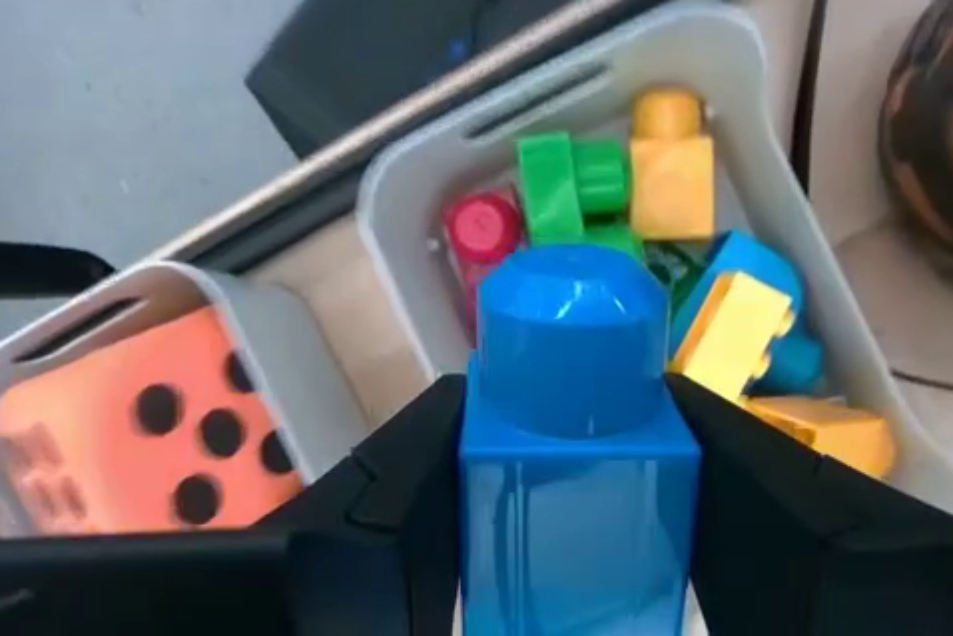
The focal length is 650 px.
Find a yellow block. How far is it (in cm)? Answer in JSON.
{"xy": [846, 433], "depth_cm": 21.5}
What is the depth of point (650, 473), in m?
0.08
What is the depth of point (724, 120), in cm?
24.1
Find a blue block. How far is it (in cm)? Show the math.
Location: (581, 453)
Edges: (461, 441), (692, 438)
Span in pixels = sqrt((692 - 461)^2 + (441 - 438)^2) = 231 px
Actual span: about 2.9 cm
Depth = focal length * actual span / span in pixels = 650 * 2.9 / 231 = 8.2 cm
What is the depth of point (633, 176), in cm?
24.2
